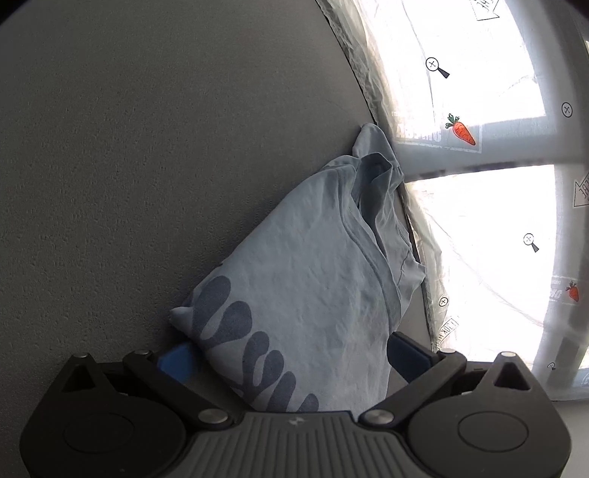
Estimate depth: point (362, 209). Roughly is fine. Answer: The depth is 32 centimetres.
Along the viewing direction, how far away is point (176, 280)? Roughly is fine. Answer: 14 centimetres from the camera.
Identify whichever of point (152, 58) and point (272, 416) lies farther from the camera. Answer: That would be point (152, 58).
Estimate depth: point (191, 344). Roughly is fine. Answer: 13 centimetres or so.
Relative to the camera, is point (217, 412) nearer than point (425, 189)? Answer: yes
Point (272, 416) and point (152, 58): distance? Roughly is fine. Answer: Somewhere around 20 centimetres.
